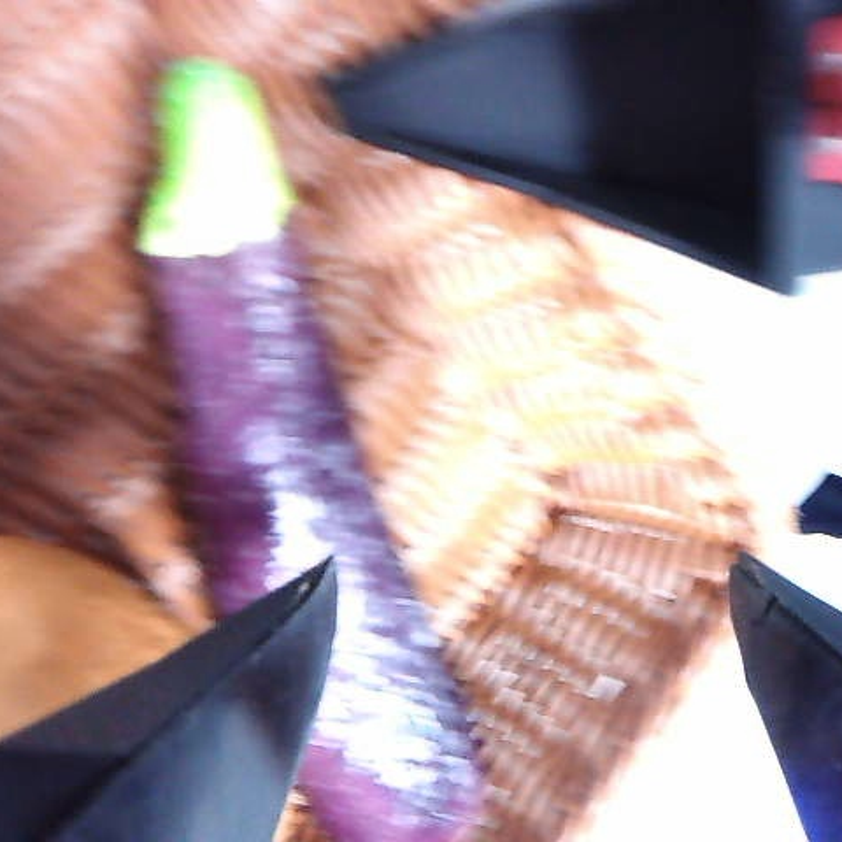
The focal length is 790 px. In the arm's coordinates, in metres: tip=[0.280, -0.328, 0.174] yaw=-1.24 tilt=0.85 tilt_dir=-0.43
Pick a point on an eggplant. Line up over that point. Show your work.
Eggplant: at (376, 749)
Where the gripper would land: (535, 583)
Error right in the image ~ -0.055 m
Error up in the image ~ -0.013 m
Image right, in the arm's axes = (cos(yaw), sin(yaw)) = (cos(-1.24), sin(-1.24)) = (0.325, -0.946)
Image up, in the arm's axes = (-sin(yaw), cos(yaw)) = (0.946, 0.325)
Move = error right * image right + error up * image up = -0.055 * (0.325, -0.946) + (-0.013) * (0.946, 0.325) = (-0.030, 0.048) m
Target = tip + move = (0.280, -0.328) + (-0.030, 0.048) = (0.250, -0.280) m
Length of the move = sqrt((-0.030)**2 + 0.048**2) = 0.057 m
Lined up before the move (within 0.02 m)? 0.057 >= 0.02, so no
